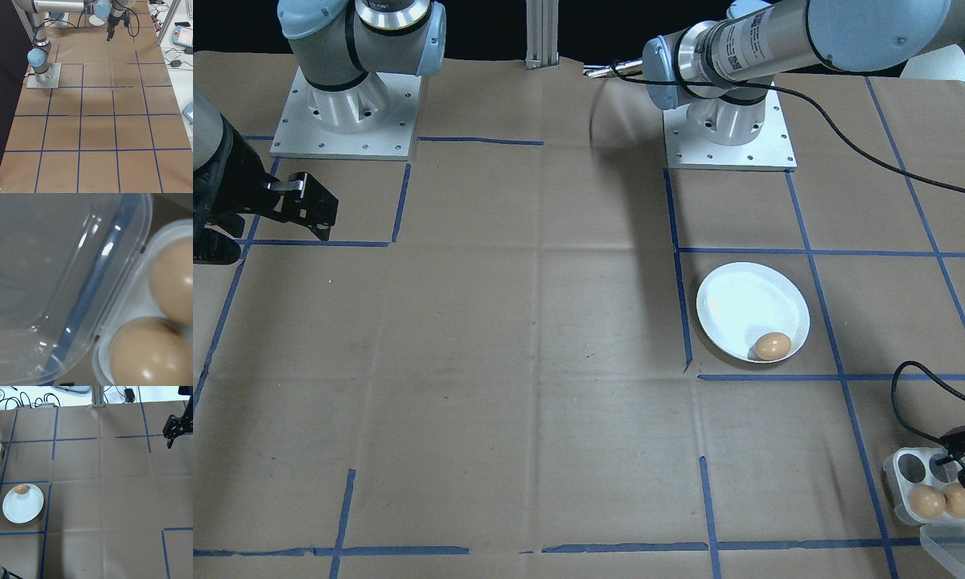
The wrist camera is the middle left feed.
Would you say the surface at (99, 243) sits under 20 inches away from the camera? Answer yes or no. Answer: yes
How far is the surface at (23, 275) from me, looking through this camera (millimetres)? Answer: Somewhere near 191 millimetres.
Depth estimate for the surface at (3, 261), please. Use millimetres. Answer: Estimated at 191 millimetres.
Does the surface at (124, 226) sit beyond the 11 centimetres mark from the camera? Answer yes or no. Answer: yes
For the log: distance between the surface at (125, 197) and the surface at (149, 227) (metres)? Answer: ~0.023 metres
